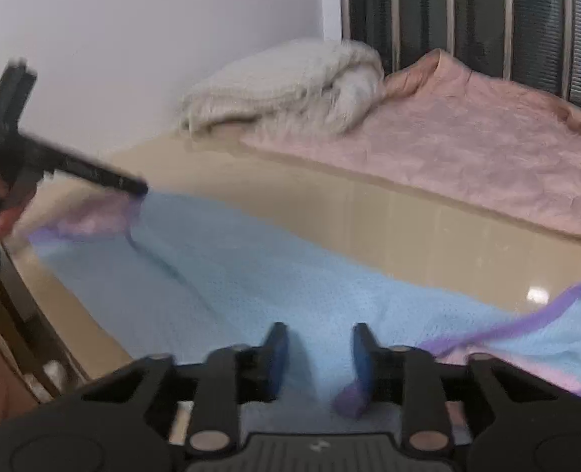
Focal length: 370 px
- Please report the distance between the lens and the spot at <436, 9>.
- 0.676 m
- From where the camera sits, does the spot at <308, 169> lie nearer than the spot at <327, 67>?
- yes
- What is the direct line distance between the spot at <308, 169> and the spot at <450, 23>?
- 0.566 m
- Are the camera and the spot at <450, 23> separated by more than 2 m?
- no
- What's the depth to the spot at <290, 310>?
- 0.179 m
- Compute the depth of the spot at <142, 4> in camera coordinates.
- 0.535 m
